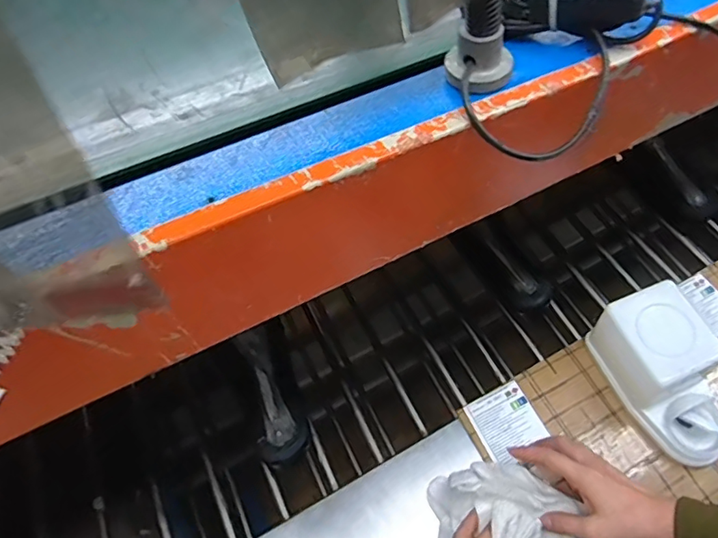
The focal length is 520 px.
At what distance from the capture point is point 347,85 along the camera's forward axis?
0.289 meters

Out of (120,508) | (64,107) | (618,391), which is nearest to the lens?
(64,107)

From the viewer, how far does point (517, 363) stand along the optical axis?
995mm

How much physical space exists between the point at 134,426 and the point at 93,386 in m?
0.589

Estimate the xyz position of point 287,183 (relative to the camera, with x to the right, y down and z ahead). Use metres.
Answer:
(-0.032, -0.040, 0.250)

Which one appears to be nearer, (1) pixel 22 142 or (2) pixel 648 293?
(1) pixel 22 142

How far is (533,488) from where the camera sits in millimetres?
530

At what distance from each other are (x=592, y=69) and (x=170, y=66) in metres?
0.237

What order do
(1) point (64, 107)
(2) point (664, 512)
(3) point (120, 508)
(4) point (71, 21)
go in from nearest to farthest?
(1) point (64, 107) < (4) point (71, 21) < (2) point (664, 512) < (3) point (120, 508)

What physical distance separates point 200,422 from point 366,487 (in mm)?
469

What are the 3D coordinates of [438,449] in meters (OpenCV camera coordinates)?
(0.098, 0.217, 0.625)

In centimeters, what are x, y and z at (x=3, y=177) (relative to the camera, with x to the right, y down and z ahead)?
(-16.2, -4.3, 27.2)

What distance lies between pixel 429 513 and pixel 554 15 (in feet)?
1.732

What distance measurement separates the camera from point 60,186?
0.886 ft

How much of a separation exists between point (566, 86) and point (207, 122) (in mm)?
192

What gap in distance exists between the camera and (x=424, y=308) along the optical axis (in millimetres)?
1093

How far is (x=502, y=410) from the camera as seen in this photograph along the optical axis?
2.086 feet

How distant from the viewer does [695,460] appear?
55.1 centimetres

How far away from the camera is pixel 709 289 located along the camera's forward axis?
67.4 cm

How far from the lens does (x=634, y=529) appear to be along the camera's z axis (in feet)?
1.464

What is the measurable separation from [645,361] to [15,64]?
59.1 centimetres

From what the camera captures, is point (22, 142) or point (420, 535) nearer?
point (22, 142)

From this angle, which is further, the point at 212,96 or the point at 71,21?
the point at 71,21
